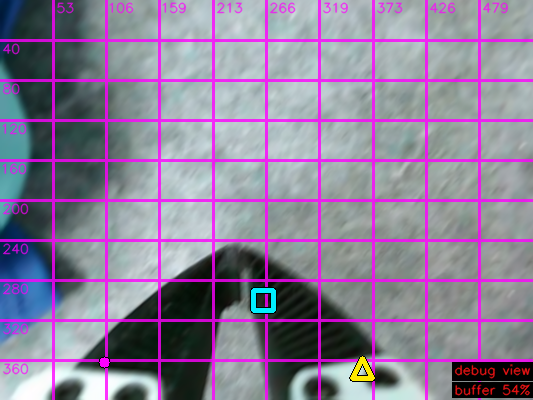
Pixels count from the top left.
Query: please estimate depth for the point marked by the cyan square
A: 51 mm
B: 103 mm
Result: B
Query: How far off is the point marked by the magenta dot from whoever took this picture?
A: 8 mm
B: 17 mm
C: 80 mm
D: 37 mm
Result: C
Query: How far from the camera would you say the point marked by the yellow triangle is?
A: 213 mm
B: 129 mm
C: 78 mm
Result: C
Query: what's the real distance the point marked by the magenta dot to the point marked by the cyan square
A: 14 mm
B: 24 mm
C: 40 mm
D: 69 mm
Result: C
